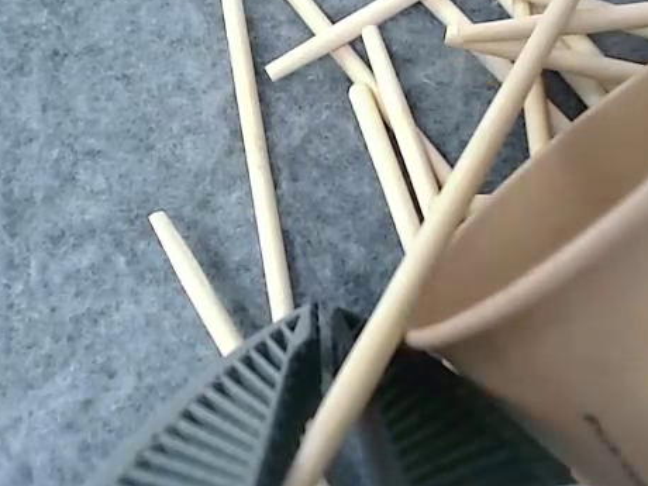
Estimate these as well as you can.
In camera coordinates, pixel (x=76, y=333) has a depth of 0.163 m.
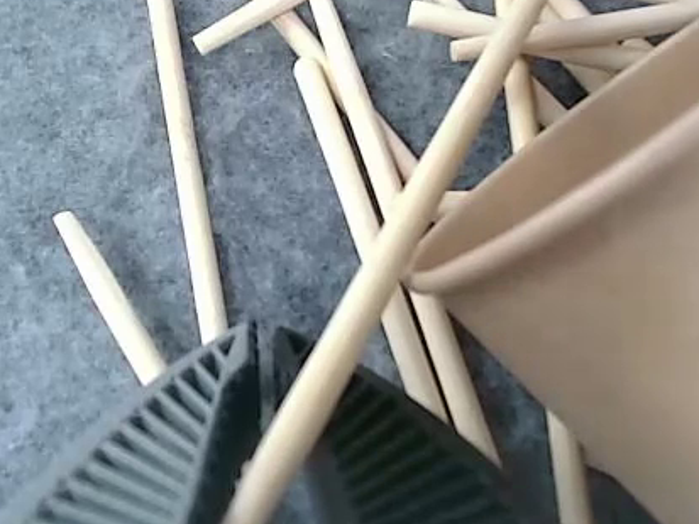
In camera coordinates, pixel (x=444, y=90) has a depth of 0.165 m.
